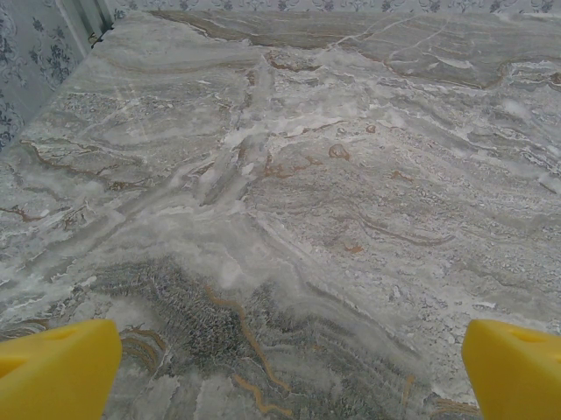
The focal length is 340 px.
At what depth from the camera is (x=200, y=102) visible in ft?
0.879

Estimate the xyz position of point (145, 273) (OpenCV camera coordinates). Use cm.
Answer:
(-6.8, 3.2, 17.5)

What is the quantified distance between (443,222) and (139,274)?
6.47 inches

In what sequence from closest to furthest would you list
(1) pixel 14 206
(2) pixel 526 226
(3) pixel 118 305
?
(3) pixel 118 305 < (2) pixel 526 226 < (1) pixel 14 206

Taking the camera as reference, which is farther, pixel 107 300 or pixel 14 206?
pixel 14 206

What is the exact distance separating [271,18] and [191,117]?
0.179 meters

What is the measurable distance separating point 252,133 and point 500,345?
197 mm

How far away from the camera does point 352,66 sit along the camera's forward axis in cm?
29.4

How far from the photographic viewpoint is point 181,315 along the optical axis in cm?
16.1

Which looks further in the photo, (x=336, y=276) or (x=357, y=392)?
(x=336, y=276)

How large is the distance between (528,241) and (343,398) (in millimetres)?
128

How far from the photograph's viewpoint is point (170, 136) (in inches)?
9.55

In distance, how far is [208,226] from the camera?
0.193 m

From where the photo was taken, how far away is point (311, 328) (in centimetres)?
15.5

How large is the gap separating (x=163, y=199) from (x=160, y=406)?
0.369 ft

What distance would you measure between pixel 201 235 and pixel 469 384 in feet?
0.466

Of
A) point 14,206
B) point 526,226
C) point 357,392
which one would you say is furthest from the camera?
point 14,206

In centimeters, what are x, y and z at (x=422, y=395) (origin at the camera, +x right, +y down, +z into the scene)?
(5.8, 7.4, 13.7)

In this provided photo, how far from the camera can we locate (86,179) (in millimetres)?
219

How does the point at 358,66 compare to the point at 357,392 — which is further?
the point at 358,66

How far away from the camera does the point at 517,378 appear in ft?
0.238

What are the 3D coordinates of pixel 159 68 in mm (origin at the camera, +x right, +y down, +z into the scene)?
(-106, -126, 304)

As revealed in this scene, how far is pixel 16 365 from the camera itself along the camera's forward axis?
67 mm
